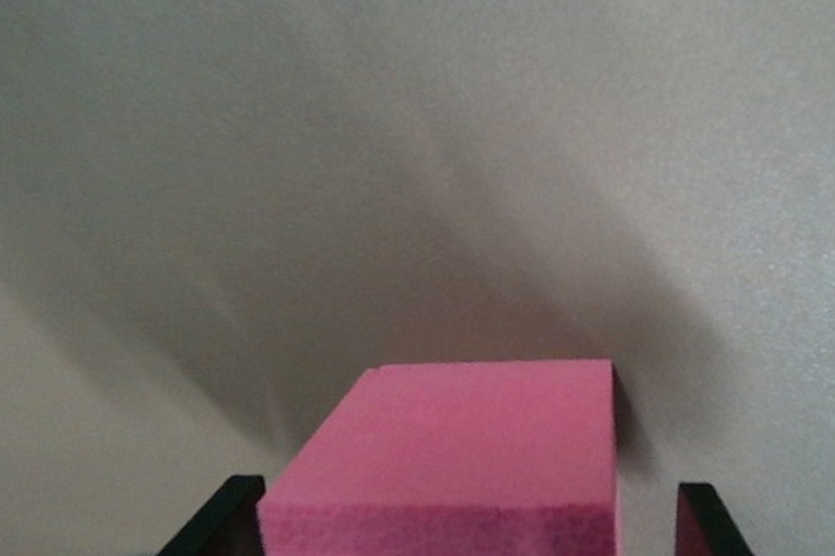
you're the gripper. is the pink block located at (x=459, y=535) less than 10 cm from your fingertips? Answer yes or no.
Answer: Yes.
